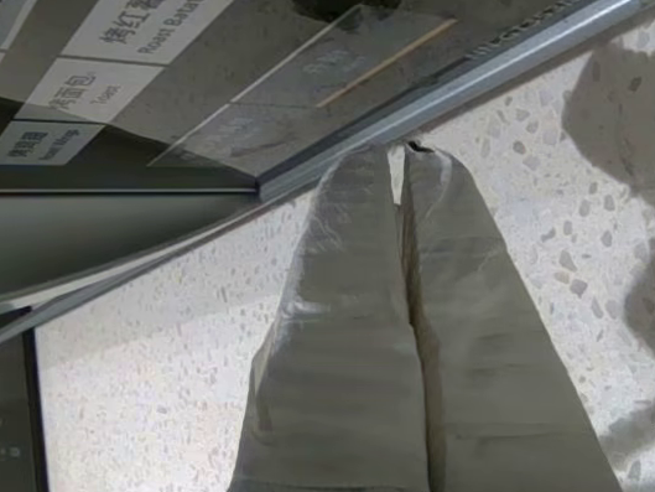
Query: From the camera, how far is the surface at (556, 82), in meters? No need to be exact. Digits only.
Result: 0.14
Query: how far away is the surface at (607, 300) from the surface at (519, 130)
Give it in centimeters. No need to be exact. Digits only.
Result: 4
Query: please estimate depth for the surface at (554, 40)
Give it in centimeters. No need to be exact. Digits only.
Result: 14
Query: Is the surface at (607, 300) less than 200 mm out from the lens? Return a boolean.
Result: True
